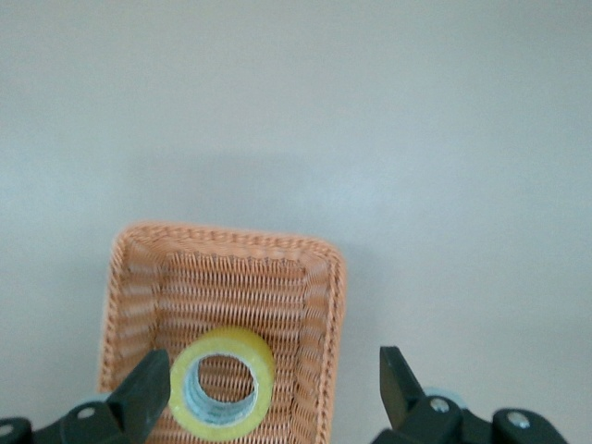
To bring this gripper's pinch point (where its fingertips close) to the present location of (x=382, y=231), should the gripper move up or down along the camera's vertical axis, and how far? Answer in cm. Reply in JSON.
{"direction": "up", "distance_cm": 5.0}

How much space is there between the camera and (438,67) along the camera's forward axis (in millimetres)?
430

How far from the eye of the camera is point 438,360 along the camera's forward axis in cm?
42.1

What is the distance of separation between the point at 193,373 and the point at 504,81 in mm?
505

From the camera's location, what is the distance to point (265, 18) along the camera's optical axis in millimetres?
432

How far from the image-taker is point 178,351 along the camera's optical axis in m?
0.422

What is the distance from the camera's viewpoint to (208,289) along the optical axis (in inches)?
16.62

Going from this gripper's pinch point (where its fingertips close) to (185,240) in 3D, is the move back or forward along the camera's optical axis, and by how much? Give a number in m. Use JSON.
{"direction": "forward", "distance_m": 0.231}

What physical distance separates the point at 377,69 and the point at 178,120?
0.247 m

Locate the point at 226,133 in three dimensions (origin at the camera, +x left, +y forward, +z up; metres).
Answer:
(0.086, 0.429, 0.108)

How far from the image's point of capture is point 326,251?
1.207ft

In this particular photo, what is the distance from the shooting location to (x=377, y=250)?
1.393 ft

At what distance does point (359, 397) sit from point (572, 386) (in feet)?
0.825

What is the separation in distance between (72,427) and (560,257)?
49.7cm

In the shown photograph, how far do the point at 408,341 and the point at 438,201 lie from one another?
0.171m

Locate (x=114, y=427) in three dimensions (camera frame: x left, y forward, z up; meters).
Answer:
(0.049, 0.095, -0.055)

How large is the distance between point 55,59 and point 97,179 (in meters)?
0.157

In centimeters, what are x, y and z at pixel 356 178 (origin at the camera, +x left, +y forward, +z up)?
(-6.9, 42.7, 5.3)

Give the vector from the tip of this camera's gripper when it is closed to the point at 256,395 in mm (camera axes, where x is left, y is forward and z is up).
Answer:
(33, 209, -120)

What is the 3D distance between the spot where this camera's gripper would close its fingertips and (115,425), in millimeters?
78

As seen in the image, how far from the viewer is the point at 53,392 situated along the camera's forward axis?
0.421 metres

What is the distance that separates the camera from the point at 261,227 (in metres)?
0.427
